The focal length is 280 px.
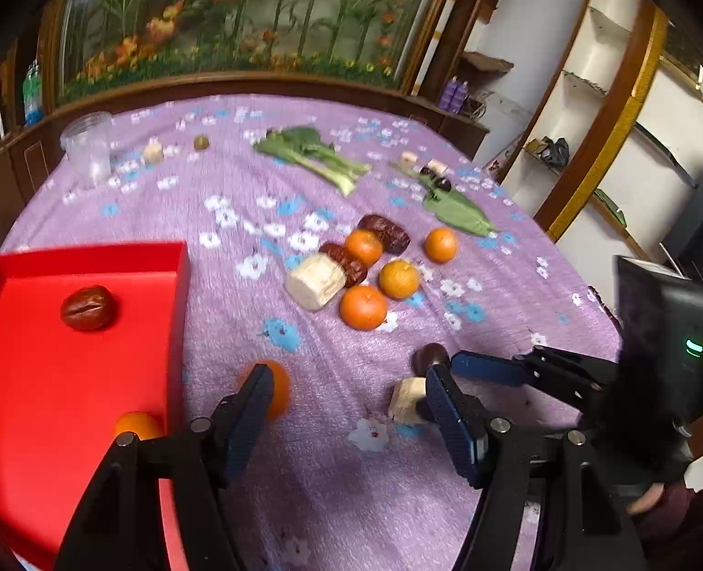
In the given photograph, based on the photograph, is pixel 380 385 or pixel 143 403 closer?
pixel 143 403

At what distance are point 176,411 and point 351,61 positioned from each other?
5.046ft

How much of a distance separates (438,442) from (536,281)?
0.944 ft

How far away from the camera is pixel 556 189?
1.06 m

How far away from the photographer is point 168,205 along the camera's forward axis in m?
0.24

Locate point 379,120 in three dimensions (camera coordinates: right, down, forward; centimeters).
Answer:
(7.0, -41.3, 61.2)

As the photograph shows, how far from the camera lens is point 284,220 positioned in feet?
0.87

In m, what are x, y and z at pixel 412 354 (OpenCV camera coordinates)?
(0.046, 0.052, 0.205)

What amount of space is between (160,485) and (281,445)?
0.259 ft

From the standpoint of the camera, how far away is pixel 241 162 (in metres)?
0.32

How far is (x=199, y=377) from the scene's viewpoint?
0.15 m

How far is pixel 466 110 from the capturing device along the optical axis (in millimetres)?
1365

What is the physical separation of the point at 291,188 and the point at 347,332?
0.609 ft

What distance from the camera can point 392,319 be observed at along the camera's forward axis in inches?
8.75

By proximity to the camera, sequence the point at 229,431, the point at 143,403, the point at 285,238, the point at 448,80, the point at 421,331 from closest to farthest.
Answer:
1. the point at 229,431
2. the point at 143,403
3. the point at 421,331
4. the point at 285,238
5. the point at 448,80

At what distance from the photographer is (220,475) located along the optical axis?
2.29 inches

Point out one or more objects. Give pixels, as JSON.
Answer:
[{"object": "brown date", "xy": [88, 306]}]

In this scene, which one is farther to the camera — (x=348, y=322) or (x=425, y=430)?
(x=348, y=322)
